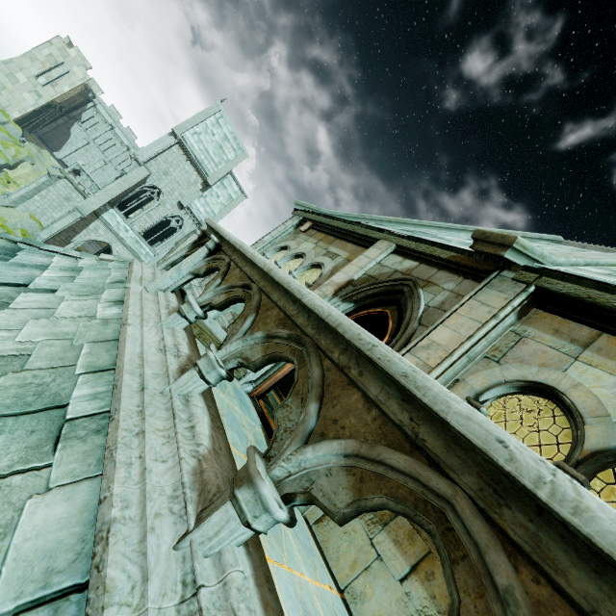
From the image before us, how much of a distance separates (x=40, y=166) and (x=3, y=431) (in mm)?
60873

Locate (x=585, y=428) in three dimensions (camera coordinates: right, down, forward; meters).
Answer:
(2.52, 1.10, 2.79)

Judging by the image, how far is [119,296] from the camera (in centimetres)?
321

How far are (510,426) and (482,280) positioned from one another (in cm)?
1362

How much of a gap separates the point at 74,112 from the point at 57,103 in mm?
10243

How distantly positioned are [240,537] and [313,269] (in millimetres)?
6539

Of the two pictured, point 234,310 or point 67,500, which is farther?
point 234,310

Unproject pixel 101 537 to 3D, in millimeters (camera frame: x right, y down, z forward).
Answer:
(-757, 842, 1130)

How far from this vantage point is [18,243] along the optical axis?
4367 mm

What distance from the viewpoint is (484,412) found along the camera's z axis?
333 centimetres

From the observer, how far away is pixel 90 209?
23578 mm

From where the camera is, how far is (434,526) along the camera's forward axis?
0.90m

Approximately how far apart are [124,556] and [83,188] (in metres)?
34.6

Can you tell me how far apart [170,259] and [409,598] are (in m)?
4.60

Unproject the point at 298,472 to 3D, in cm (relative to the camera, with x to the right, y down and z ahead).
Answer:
(-4, 65, 121)

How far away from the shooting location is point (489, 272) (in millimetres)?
4457

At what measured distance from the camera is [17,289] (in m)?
3.10

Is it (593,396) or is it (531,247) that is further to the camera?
(531,247)

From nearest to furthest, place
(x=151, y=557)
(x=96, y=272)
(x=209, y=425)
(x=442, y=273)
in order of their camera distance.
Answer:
(x=151, y=557)
(x=209, y=425)
(x=96, y=272)
(x=442, y=273)

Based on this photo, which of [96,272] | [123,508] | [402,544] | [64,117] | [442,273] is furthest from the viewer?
[64,117]

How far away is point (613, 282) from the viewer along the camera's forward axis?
357 cm

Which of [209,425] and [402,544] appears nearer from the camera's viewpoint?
[209,425]

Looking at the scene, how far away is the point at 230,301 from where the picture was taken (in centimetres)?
265
